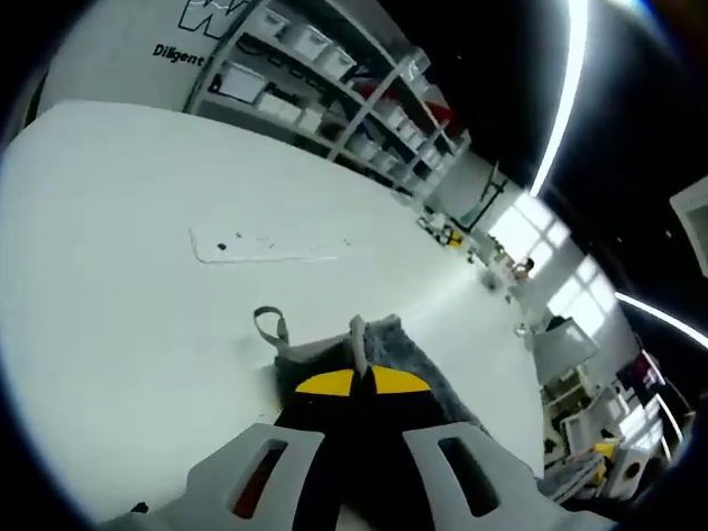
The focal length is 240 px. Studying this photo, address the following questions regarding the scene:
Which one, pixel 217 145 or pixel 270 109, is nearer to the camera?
pixel 217 145

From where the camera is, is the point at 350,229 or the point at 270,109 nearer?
the point at 350,229

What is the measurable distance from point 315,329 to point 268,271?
0.08 metres

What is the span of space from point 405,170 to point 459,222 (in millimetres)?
1834

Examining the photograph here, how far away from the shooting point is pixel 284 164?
0.57 metres

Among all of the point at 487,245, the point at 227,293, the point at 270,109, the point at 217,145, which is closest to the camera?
the point at 227,293

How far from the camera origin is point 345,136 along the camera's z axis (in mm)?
2183

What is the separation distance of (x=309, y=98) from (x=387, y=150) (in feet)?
6.07

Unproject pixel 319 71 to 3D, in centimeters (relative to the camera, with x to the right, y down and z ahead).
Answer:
(-28.7, -154.4, 142.0)

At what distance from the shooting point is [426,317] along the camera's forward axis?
39.3cm

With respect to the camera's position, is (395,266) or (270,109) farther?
(270,109)

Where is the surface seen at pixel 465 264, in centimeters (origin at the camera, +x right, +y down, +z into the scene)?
(53.4, -0.5, 106.3)

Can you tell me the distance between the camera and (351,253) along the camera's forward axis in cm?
40.4

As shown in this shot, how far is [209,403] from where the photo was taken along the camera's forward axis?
0.12m

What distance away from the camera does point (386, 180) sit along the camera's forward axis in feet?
12.69

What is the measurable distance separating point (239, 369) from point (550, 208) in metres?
6.34

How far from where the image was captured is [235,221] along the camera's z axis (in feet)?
0.89

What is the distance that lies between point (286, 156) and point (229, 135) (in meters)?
0.19

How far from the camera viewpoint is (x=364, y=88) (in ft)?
7.80

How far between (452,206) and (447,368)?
218.99 inches

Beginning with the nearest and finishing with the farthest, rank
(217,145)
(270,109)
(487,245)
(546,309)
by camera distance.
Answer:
(217,145) → (270,109) → (487,245) → (546,309)

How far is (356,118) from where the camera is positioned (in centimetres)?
207.5

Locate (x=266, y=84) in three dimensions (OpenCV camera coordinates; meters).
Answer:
(-0.885, -1.794, 1.752)
